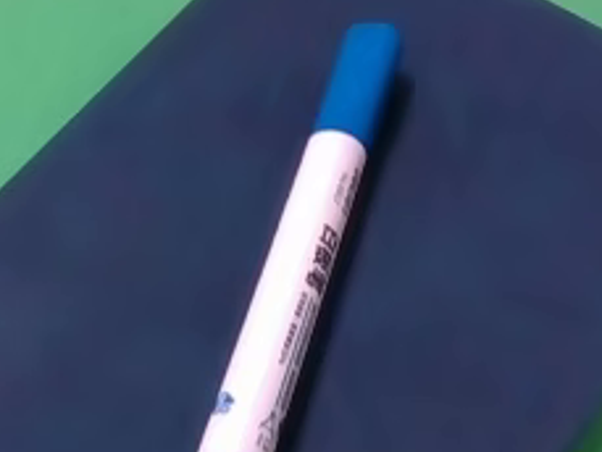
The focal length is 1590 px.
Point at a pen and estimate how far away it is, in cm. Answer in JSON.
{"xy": [301, 266], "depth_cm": 38.3}
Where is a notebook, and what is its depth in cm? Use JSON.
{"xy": [503, 271], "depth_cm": 40.2}
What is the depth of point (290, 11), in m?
0.450
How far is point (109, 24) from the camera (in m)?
0.462
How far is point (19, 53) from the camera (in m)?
0.456
